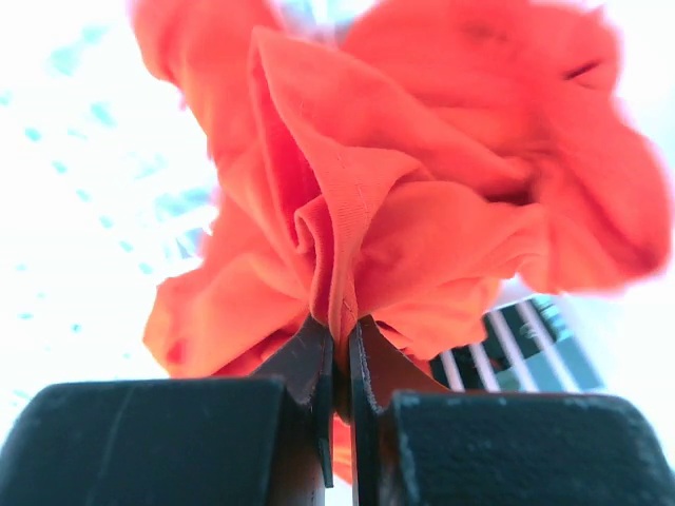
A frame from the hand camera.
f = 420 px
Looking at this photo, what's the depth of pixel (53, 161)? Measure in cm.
about 24.5 centimetres
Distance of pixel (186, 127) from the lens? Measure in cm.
about 24.1 centimetres
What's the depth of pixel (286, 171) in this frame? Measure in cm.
about 16.1 centimetres
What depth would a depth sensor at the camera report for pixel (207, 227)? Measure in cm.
about 27.8 centimetres
